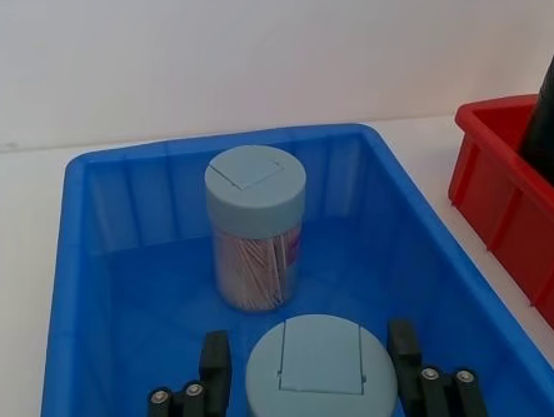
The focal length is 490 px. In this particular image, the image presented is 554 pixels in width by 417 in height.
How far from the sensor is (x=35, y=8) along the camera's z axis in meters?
0.31

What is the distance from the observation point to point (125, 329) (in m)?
0.26

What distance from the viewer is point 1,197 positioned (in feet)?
1.10

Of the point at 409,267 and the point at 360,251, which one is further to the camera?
the point at 360,251

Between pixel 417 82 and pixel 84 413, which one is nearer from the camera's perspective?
pixel 84 413

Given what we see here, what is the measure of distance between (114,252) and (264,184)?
127mm

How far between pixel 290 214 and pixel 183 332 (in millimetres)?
92

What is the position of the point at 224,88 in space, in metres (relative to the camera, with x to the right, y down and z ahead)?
(-0.041, -0.093, 0.379)

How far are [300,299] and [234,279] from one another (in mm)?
49

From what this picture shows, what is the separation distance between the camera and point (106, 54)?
34.0cm

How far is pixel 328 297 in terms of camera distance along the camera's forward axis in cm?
28.5

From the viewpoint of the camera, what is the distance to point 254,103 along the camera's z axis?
39.5 cm

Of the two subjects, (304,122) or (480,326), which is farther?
(304,122)

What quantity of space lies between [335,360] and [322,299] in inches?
4.70

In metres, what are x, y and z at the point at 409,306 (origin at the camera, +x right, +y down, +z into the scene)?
(0.070, 0.052, 0.263)

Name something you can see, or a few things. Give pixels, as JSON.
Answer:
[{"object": "blue box", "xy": [95, 266]}]

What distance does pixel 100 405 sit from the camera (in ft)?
0.67

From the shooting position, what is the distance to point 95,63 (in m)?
0.34
